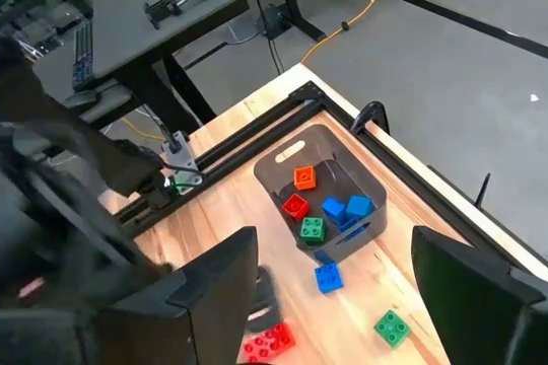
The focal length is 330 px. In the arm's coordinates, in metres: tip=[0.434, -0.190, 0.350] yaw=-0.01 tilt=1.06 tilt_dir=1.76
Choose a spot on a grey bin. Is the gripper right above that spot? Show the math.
Grey bin: pixel (366, 228)
Going straight down, the gripper lands: below the picture
Error right in the picture ≈ -0.029 m
Error up in the picture ≈ 0.180 m
Picture right, in the arm's axes = (cos(yaw), sin(yaw)) = (cos(-0.01), sin(-0.01)) = (1.000, -0.010)
Picture up, in the arm's axes = (-sin(yaw), cos(yaw)) = (0.010, 1.000)
Move = error right · picture right + error up · picture up = -0.029 · (1.000, -0.010) + 0.180 · (0.010, 1.000) = (-0.027, 0.180) m
Target = tip + move = (0.434, -0.190) + (-0.027, 0.180) = (0.407, -0.010) m
Length of the move = √((-0.027)² + 0.180²) = 0.182 m
Lined up (within 0.02 m)? 0.182 ≥ 0.02, so no
